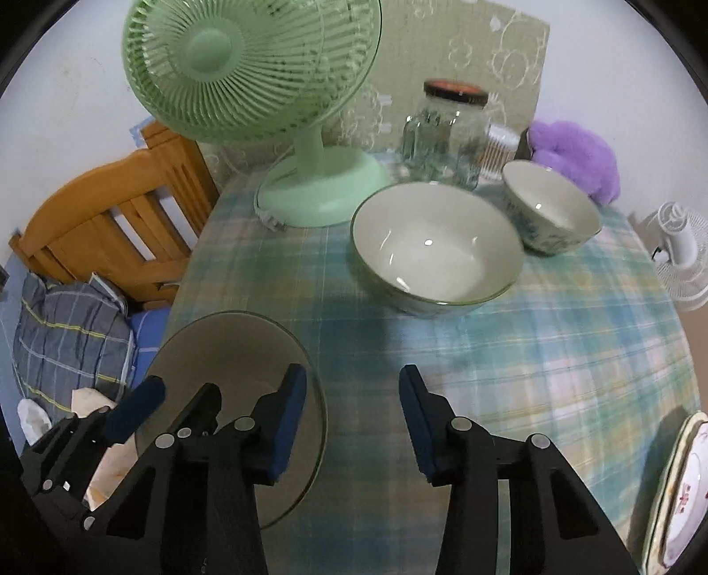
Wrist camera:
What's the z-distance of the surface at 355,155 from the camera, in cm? Somewhere near 33.5 centimetres.
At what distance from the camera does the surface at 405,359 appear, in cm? I'd say 20.2 centimetres.
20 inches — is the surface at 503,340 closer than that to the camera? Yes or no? yes
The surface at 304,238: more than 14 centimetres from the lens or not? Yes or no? yes
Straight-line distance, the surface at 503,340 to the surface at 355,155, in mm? Approximately 296 millimetres.
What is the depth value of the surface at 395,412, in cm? Around 18.1 centimetres.
